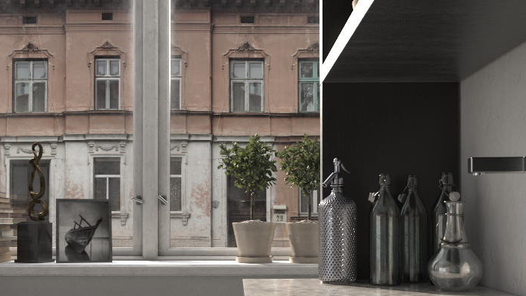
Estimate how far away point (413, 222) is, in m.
1.841
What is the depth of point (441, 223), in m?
1.734
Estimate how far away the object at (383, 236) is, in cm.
180.6
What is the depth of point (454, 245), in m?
1.591
